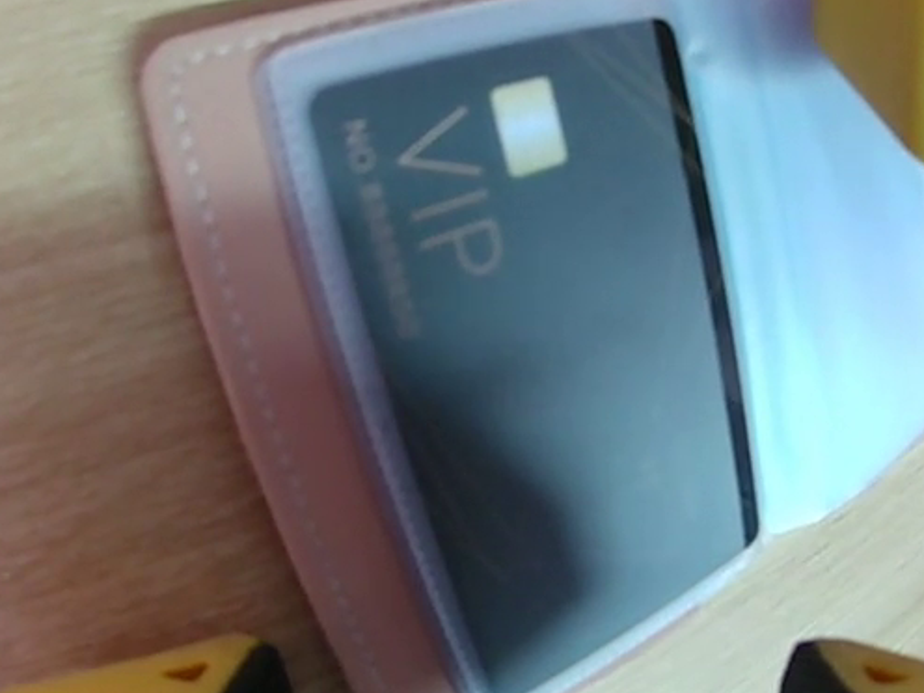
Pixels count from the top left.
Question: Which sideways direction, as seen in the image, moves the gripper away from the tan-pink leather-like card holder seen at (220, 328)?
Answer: right

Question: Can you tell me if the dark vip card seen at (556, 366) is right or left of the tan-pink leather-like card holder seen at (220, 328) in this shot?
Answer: right

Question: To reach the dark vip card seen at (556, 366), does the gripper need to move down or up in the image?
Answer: up

